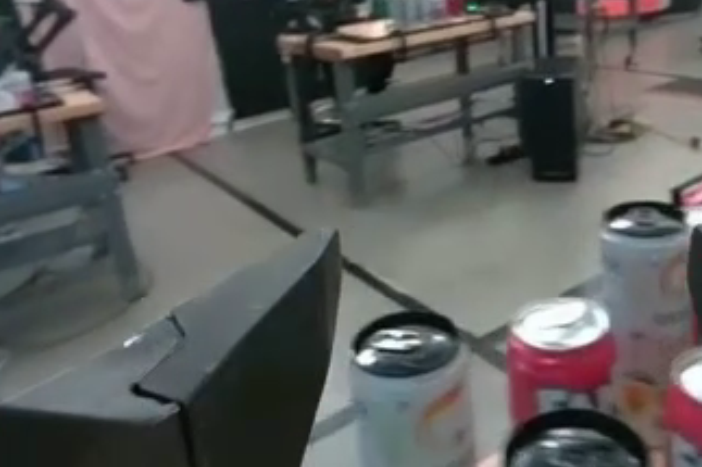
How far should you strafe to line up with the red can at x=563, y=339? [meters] 0.047 right
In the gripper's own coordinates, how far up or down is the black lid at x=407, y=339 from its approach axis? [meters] 0.151 down
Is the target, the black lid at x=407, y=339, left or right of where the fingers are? left
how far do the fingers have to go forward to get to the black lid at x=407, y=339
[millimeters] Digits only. 188
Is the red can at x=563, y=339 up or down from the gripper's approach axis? down
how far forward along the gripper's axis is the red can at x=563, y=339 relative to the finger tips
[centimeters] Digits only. 22.8
